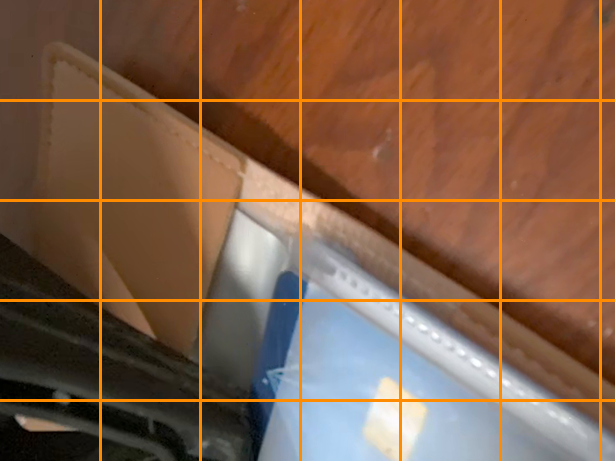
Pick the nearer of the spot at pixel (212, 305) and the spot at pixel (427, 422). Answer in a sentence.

Between the spot at pixel (212, 305) and the spot at pixel (427, 422), the one that comes first in depth is the spot at pixel (427, 422).

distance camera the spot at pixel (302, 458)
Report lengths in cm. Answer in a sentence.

Looking through the camera, the spot at pixel (302, 458) is about 10.5 centimetres away.

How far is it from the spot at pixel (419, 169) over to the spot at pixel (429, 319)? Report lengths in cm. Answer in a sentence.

distance from the spot at pixel (419, 169) to the spot at pixel (429, 319) is roughly 2.1 centimetres

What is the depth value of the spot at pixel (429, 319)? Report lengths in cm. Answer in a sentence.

The camera is separated from the spot at pixel (429, 319) by 8.8 centimetres.

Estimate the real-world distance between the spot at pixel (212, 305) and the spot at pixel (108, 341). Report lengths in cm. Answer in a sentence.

Taking depth into account, the spot at pixel (212, 305) and the spot at pixel (108, 341) are 2.1 centimetres apart.

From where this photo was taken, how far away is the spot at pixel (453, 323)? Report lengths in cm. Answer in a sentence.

The distance from the camera to the spot at pixel (453, 323) is 8.7 centimetres.

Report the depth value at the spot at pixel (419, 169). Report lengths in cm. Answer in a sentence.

The camera sees the spot at pixel (419, 169) at a depth of 9.1 centimetres.

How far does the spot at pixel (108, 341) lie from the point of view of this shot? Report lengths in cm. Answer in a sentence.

From the viewpoint of this photo, the spot at pixel (108, 341) is 10.4 centimetres away.

